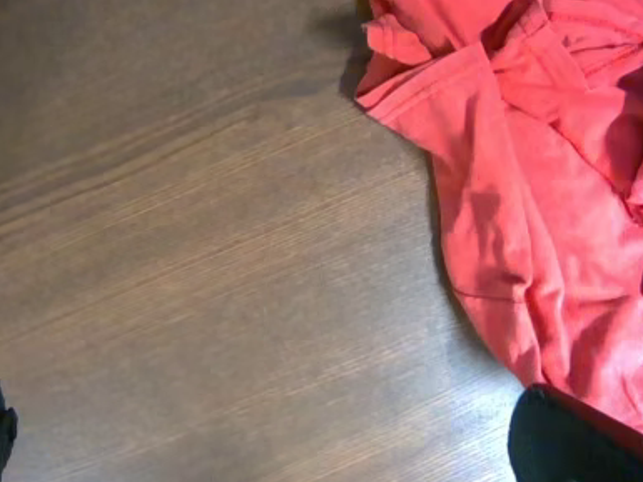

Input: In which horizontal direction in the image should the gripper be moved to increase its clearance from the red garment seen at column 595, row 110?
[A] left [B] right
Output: [A]
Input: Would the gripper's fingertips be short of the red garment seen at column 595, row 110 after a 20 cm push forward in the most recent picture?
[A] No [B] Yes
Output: [B]
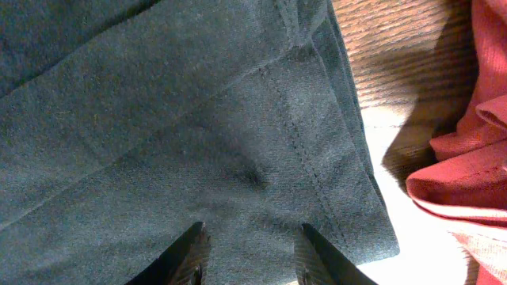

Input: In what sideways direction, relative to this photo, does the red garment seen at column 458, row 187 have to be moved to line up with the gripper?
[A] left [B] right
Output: [A]
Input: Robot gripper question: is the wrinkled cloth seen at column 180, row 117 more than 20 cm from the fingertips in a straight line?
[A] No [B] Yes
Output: [A]
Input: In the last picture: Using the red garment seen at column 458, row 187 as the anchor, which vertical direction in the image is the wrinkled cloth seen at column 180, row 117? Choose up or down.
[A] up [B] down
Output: [A]
